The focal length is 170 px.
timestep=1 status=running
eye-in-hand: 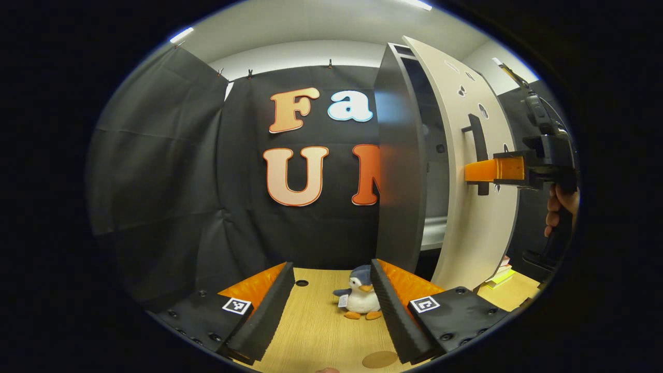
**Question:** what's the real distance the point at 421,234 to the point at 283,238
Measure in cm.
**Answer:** roughly 66.7 cm

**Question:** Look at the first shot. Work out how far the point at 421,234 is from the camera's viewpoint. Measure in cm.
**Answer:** roughly 27.2 cm

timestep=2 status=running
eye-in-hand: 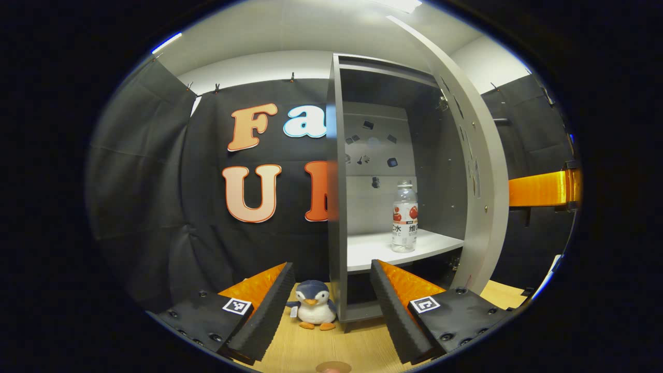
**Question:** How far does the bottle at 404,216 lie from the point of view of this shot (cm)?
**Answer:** roughly 35.8 cm

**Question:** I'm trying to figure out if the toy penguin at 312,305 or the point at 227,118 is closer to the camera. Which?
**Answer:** the toy penguin at 312,305

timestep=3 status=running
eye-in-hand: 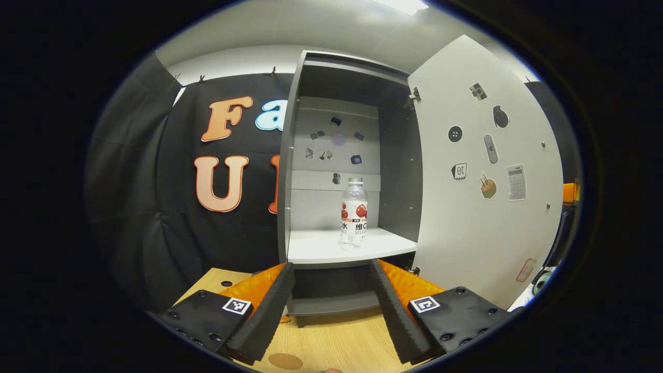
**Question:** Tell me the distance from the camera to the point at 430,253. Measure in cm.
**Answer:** roughly 32.5 cm

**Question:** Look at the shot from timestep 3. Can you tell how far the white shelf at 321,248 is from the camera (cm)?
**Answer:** roughly 37.7 cm

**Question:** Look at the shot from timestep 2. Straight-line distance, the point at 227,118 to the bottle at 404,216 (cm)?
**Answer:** roughly 100.8 cm

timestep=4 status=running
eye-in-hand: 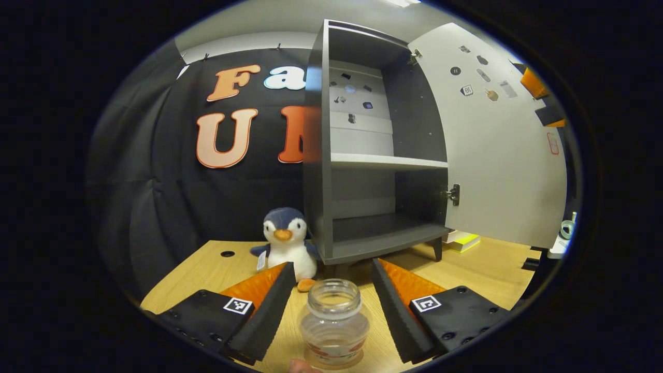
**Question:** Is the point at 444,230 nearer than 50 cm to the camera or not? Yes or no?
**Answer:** yes

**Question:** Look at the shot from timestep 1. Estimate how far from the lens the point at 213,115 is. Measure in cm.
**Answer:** roughly 67.4 cm

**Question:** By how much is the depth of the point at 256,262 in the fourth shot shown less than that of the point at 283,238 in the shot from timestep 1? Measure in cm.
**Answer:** 29.5 cm

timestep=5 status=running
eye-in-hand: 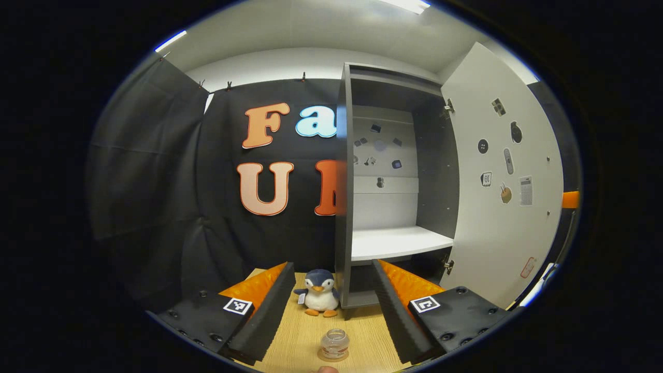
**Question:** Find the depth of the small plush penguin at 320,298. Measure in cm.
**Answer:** roughly 45.6 cm

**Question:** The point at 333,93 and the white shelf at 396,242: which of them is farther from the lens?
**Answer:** the point at 333,93

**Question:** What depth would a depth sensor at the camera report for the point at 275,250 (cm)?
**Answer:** roughly 81.8 cm

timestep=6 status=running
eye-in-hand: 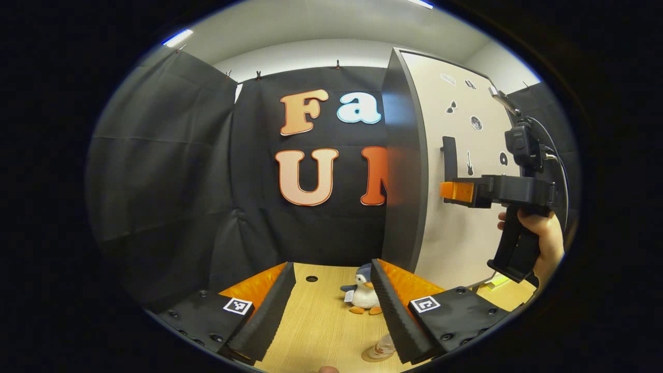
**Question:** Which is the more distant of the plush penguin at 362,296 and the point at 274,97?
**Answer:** the point at 274,97

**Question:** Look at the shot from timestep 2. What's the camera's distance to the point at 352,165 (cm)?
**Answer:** roughly 62.0 cm

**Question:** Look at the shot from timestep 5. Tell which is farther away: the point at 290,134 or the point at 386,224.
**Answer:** the point at 290,134

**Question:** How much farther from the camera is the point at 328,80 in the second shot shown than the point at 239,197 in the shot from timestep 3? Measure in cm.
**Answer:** 16.6 cm

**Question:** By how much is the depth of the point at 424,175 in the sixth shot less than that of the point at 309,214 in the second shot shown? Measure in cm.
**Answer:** 42.7 cm

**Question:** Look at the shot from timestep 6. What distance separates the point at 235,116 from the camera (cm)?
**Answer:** roughly 80.7 cm

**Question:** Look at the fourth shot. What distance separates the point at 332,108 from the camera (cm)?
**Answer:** roughly 58.0 cm

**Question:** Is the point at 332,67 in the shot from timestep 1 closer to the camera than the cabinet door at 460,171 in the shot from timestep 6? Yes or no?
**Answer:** no

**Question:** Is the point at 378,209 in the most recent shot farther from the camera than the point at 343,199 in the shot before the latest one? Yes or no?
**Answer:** yes

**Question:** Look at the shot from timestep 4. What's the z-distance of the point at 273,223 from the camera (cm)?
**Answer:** roughly 33.4 cm

